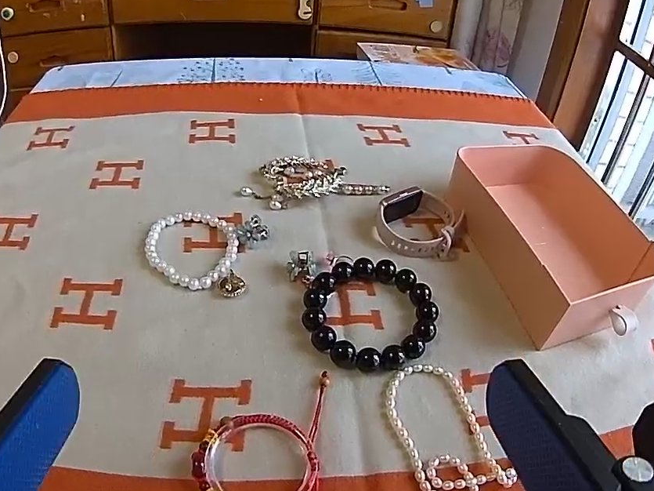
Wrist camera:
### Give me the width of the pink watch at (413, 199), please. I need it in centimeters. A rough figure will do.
6 cm.

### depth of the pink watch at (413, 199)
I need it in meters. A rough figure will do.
0.38 m.

